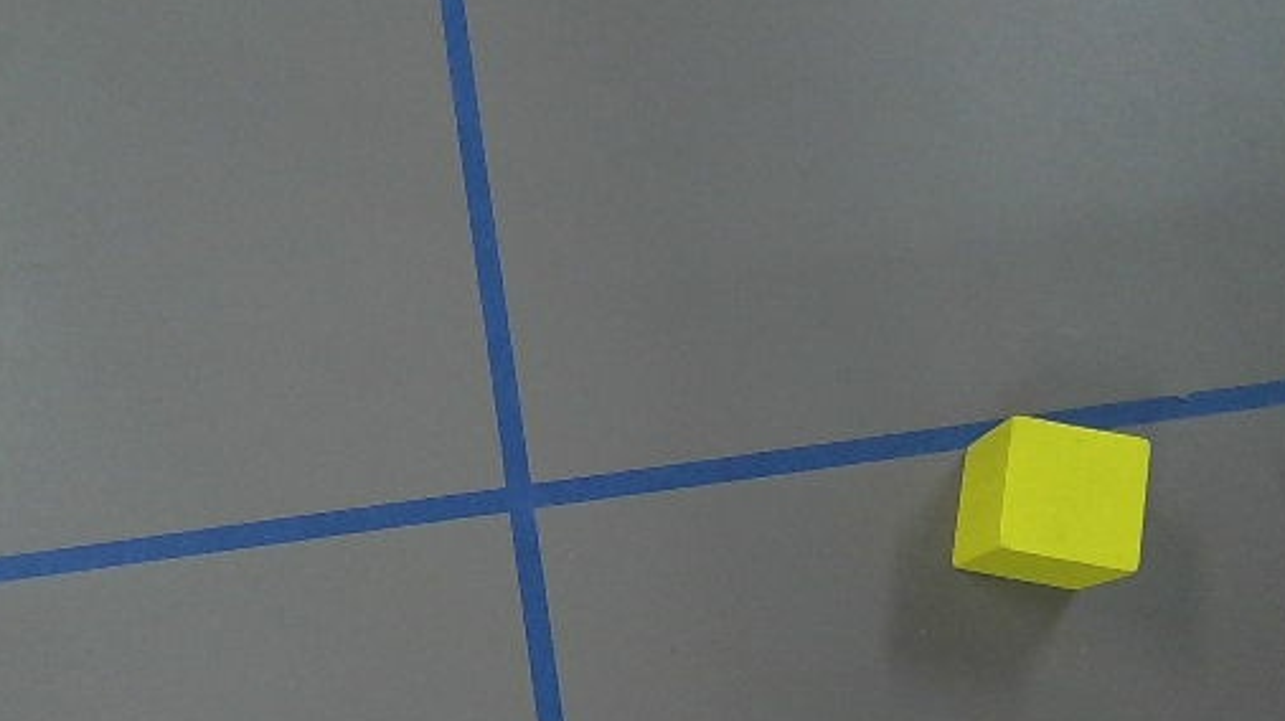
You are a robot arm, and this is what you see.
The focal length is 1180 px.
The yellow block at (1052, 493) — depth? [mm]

417 millimeters

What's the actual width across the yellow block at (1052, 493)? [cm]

6 centimeters

